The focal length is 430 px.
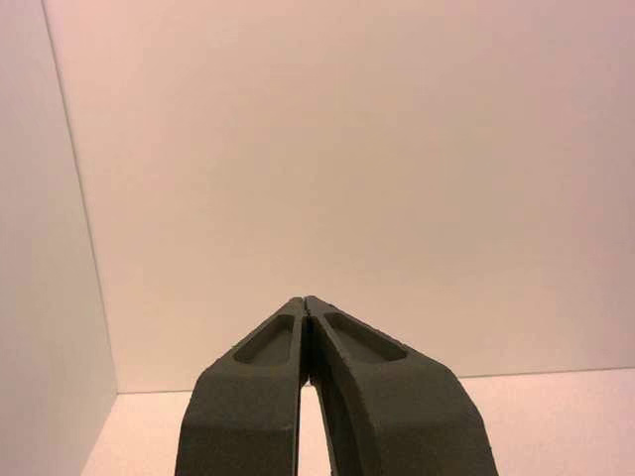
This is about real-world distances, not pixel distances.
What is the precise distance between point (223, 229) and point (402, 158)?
24.9 centimetres

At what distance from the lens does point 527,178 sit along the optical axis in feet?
1.90

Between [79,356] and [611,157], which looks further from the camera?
[611,157]

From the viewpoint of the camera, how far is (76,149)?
51.4 centimetres

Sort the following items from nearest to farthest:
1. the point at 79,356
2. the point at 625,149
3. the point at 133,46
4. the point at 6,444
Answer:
the point at 6,444, the point at 133,46, the point at 79,356, the point at 625,149

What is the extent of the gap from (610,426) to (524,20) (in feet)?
1.73

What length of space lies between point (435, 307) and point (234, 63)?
429 millimetres

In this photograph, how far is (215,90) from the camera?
1.666 feet

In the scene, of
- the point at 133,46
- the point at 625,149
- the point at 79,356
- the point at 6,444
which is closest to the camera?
the point at 6,444

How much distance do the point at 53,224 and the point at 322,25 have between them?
15.40 inches

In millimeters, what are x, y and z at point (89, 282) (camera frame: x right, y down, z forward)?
(-308, 60, 553)

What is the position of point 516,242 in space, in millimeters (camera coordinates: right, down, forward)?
(269, 6, 611)

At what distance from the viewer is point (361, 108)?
530mm

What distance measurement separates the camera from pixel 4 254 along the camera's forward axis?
396 mm

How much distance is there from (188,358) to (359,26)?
50.9cm

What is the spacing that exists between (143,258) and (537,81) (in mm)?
547

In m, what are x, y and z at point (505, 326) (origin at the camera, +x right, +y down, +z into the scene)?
(0.275, 0.131, 0.659)

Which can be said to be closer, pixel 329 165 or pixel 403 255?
pixel 329 165

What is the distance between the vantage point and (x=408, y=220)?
586 mm

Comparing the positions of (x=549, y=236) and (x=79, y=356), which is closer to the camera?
(x=79, y=356)

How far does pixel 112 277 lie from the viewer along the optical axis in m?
0.58

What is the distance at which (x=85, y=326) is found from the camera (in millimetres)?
544

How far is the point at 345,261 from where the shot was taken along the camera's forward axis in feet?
1.97
